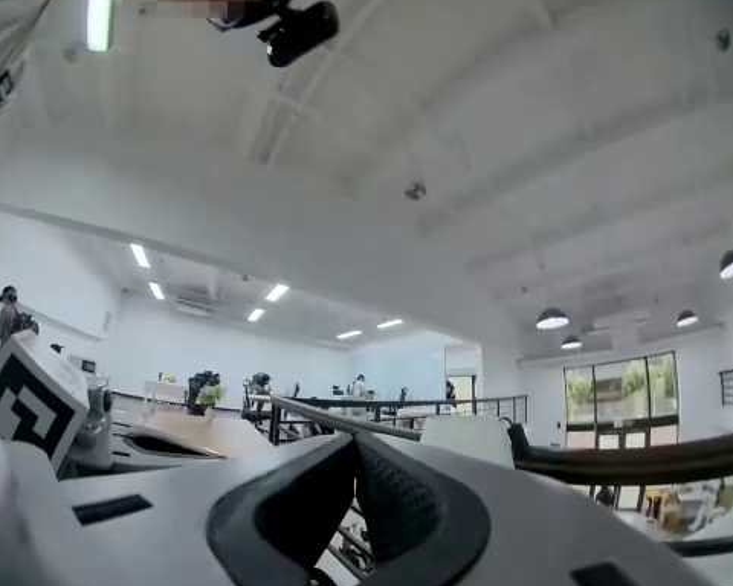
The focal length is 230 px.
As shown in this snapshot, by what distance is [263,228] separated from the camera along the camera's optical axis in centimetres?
238.1

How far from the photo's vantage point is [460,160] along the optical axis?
254.8cm

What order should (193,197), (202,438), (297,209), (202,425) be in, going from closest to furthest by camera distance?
1. (202,438)
2. (202,425)
3. (193,197)
4. (297,209)

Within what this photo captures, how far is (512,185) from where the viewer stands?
272.4 centimetres

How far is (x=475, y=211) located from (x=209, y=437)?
3.958 meters

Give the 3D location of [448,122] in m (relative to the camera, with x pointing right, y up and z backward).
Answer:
(0.862, 1.813, -2.149)

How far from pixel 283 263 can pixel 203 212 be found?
0.990 meters

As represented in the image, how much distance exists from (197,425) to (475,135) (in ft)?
12.509

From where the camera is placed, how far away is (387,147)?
8.071 ft

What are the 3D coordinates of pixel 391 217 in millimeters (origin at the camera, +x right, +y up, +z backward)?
(383, 1149, -3465)

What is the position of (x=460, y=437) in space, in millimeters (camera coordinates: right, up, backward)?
(154, -226, -312)

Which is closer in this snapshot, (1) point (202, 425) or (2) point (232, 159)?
(1) point (202, 425)

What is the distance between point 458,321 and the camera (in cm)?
408.1

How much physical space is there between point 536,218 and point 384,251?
2.406 m

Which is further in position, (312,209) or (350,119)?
(312,209)

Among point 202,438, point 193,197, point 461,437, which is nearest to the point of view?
point 461,437

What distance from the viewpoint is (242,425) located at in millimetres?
1594

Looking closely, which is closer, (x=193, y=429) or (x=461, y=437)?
(x=461, y=437)

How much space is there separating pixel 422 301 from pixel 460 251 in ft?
4.040

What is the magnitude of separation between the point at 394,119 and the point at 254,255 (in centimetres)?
203.2

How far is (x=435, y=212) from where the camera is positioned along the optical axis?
3.325 m

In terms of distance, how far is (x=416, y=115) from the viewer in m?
2.101

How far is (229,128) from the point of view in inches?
77.34
